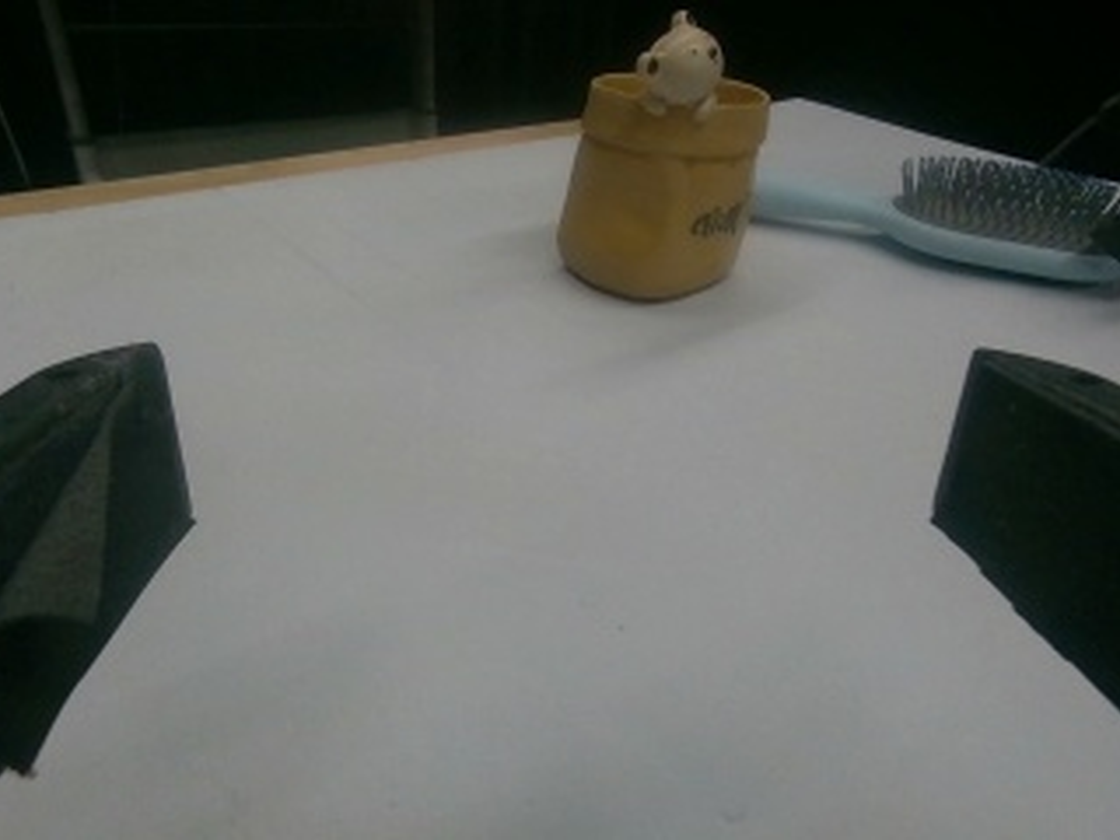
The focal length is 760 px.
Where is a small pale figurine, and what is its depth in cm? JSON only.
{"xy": [680, 64], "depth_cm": 26.1}
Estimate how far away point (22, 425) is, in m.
0.064
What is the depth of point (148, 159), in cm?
154.2
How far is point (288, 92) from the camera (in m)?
1.642
